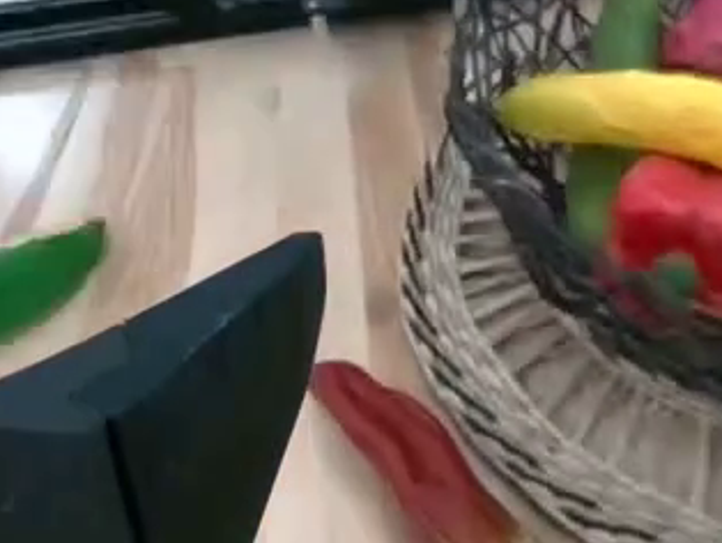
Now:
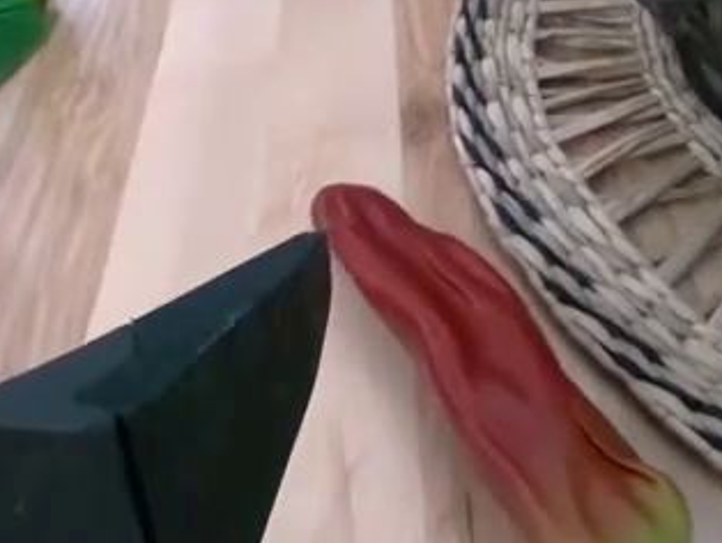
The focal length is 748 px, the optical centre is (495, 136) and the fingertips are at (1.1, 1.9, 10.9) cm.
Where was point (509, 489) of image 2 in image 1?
out of view
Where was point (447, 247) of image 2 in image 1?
[401, 400]
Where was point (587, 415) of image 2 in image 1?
[486, 501]
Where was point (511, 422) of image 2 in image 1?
[441, 508]
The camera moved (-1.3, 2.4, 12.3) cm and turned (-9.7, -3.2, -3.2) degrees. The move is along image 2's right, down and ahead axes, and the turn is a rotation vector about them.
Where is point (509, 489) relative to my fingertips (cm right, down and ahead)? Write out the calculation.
In image 1: out of view, so can't triangulate
Depth ≈ 15.0 cm
Right of the camera = (x - centre x) * depth / focal length = (509 - 495) * 15.0 / 748 = 0.3 cm
Down from the camera = (y - centre y) * depth / focal length = (489 - 136) * 15.0 / 748 = 7.1 cm
Offset = (right, down, depth) - fingertips = (0.3, 7.1, 15.0) - (1.1, 1.9, 10.9) = (-0.8, 5.2, 4.1) cm
Between the fingers? no
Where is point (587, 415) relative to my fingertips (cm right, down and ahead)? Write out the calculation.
In image 1: (486, 501)
Lens distortion: small
Without the rotation = (486, 501) rotated by (9.7, 3.2, 3.2) degrees = (511, 355)
Shift in x = 511 - 587 = -76 px
Pixels from centre = 511 - 495 = 16 px
Depth = (focal length * move right - pixels from centre * move ahead) / shift = (748 * (-1.3) - 16 * 12.3) / (-76) = (-972.4 - 196.8) / (-76) = -1169.2 / (-76) = 15.4 cm
Right of the camera = (x - centre x) * depth / focal length = (587 - 495) * 15.4 / 748 = 1.9 cm
Down from the camera = (y - centre y) * depth / focal length = (415 - 136) * 15.4 / 748 = 5.7 cm
Offset = (right, down, depth) - fingertips = (1.9, 5.7, 15.4) - (1.1, 1.9, 10.9) = (0.8, 3.8, 4.5) cm
Between the fingers? no
